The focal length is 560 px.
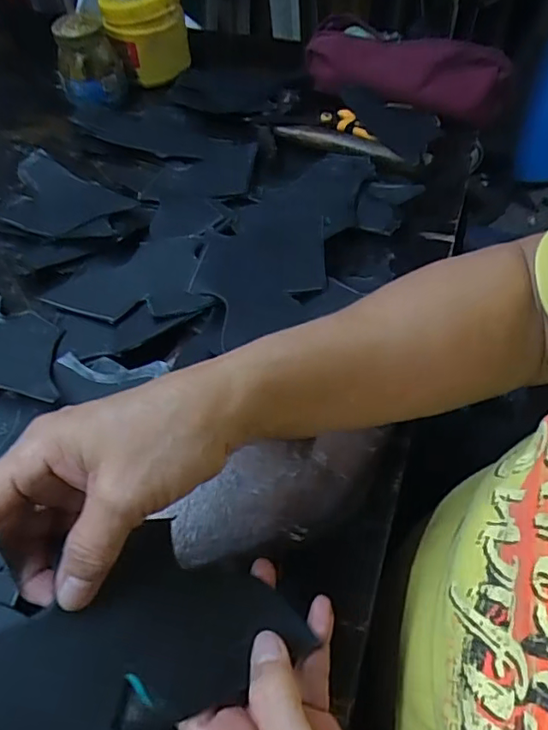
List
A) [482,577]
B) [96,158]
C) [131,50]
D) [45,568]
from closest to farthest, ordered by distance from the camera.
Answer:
1. [45,568]
2. [482,577]
3. [96,158]
4. [131,50]

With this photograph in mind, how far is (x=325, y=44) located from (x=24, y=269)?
1.346 feet

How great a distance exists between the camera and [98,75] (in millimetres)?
646

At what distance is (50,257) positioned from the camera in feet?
1.67

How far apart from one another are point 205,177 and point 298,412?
0.37 meters

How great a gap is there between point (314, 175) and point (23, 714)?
48.2cm

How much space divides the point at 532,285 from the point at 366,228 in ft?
0.73

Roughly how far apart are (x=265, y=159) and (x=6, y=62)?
1.639 ft

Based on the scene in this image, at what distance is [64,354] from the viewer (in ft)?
1.37

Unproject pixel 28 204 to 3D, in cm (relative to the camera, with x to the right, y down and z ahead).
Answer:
(-24.6, -16.0, 55.2)

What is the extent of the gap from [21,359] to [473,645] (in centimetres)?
34.6

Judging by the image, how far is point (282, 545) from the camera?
0.33 metres

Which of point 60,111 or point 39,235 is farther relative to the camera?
point 60,111

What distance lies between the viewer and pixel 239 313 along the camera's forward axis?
0.38 meters

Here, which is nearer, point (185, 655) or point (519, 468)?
point (185, 655)

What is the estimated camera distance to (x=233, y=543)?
0.33 meters

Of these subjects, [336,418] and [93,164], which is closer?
[336,418]

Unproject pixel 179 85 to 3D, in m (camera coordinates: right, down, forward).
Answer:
(-0.117, -0.344, 0.684)

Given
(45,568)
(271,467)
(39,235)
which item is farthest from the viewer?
(39,235)

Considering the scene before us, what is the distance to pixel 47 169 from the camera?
1.854 ft

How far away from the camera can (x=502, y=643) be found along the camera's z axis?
0.25m

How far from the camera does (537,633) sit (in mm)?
222

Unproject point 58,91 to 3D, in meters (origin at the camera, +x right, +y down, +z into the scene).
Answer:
(-0.269, -0.340, 0.689)
